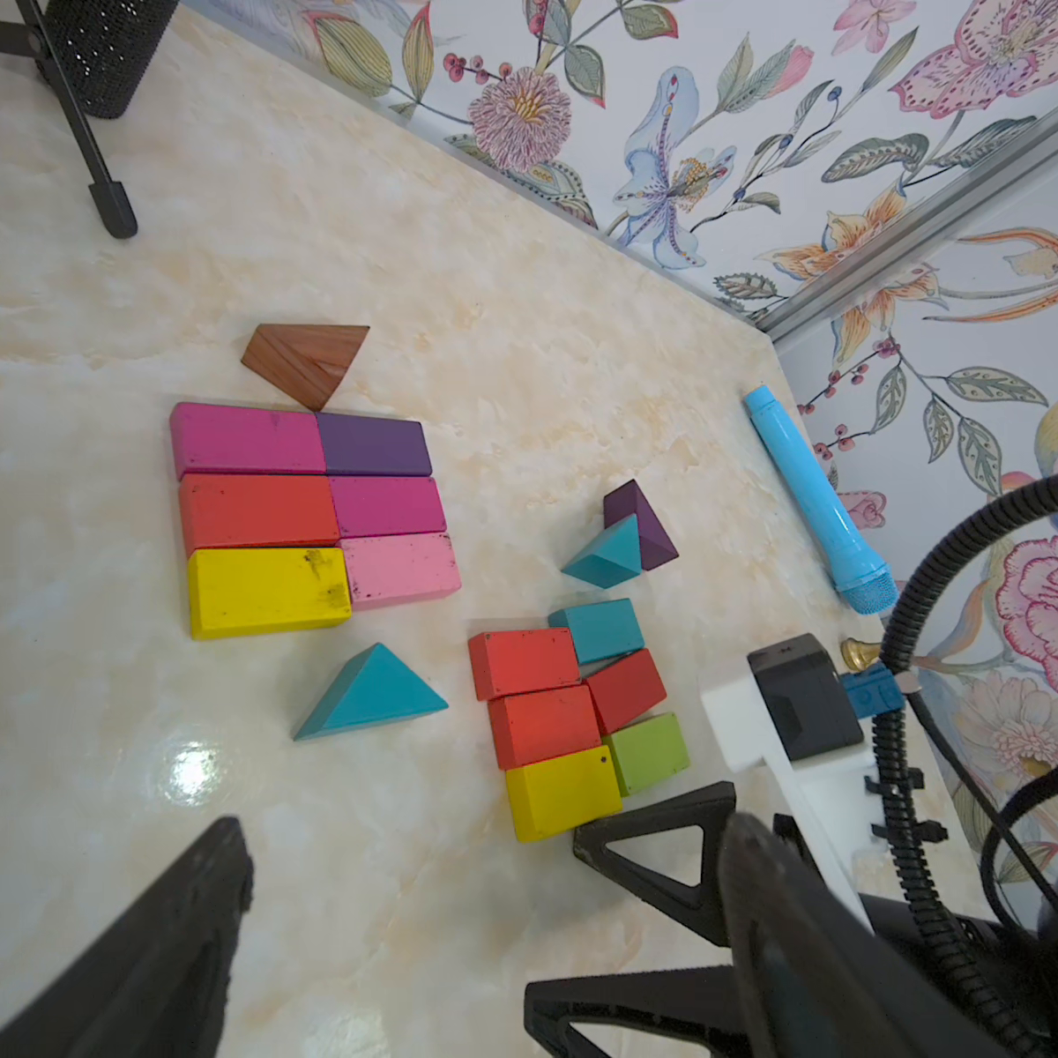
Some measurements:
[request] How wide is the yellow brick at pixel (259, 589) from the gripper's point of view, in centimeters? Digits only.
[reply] 3.1
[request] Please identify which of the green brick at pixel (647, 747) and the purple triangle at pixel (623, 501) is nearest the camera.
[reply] green brick
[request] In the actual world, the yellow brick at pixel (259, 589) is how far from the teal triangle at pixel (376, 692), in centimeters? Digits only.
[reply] 6.0
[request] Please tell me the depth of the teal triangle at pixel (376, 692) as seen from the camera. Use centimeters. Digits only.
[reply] 23.1
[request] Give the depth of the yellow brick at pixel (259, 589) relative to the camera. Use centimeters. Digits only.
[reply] 23.4
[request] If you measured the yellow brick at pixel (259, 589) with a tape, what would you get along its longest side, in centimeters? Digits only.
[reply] 6.1
